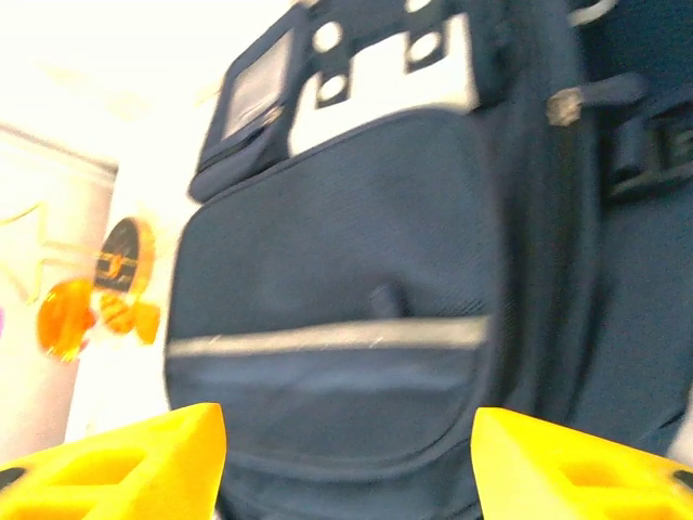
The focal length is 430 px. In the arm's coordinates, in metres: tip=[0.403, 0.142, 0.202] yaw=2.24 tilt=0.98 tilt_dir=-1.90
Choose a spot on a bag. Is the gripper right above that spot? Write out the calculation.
Bag: at (388, 273)
Spot straight below the gripper: (488, 422)
Offset right in the image ≈ -0.040 m
Offset up in the image ≈ 0.064 m
Image right, in the arm's axes = (cos(yaw), sin(yaw)) = (cos(2.24), sin(2.24)) = (-0.620, 0.784)
Image up, in the arm's axes = (-sin(yaw), cos(yaw)) = (-0.784, -0.620)
Move = offset right × image right + offset up × image up = -0.040 × (-0.620, 0.784) + 0.064 × (-0.784, -0.620) = (-0.025, -0.071) m
New position = tip + move = (0.403, 0.142) + (-0.025, -0.071) = (0.378, 0.071) m
Distance to move = √((-0.025)² + (-0.071)²) = 0.075 m
Lined up (within 0.02 m)? 0.075 ≥ 0.02, so no
